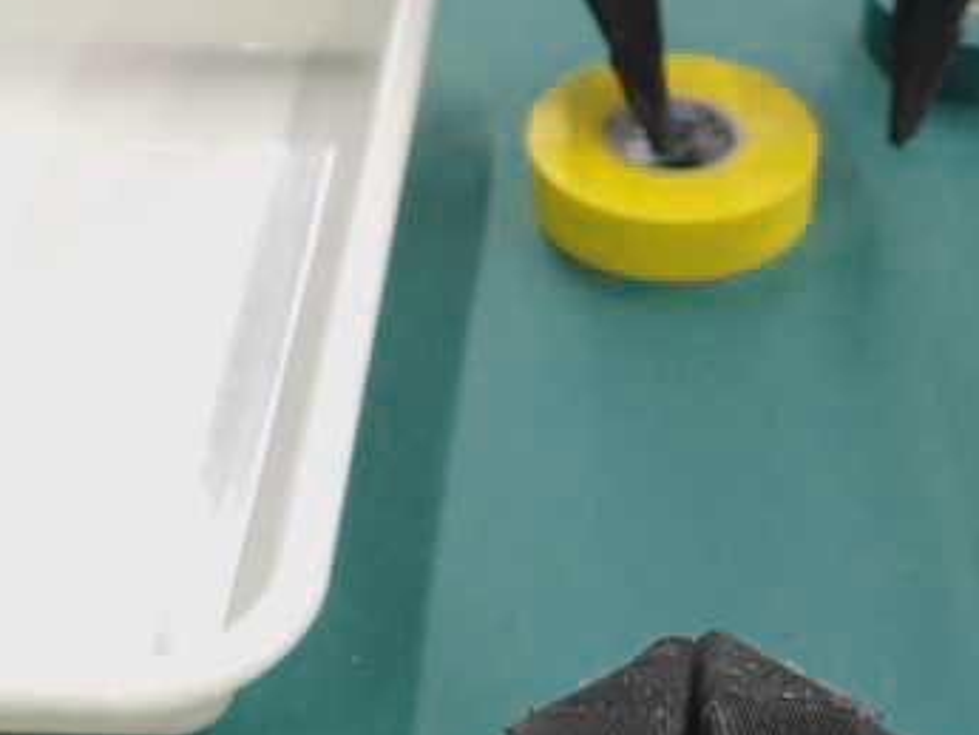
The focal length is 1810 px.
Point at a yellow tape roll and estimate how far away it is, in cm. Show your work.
Position in the image: (628, 214)
Endpoints: (534, 167), (818, 167)
Apparent span = 818 - 534 = 284 px
Actual span ≈ 7.0 cm
Distance = focal length · actual span / apparent span = 1810 · 7.0 / 284 = 44.6 cm
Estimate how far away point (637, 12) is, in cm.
41.2
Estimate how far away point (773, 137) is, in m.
0.454
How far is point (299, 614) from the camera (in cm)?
33.0
